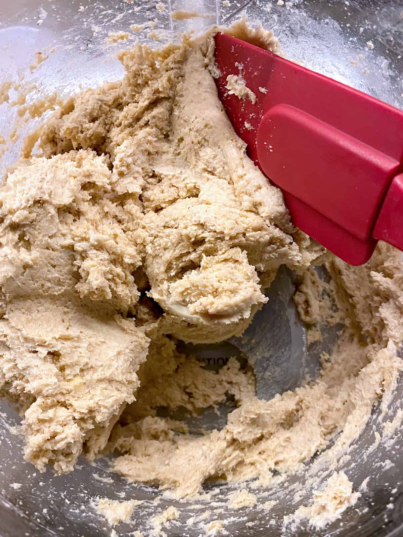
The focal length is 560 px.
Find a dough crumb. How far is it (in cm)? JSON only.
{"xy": [326, 503], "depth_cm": 21.4}
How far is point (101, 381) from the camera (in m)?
0.224
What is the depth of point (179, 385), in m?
0.295
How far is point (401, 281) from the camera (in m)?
0.256
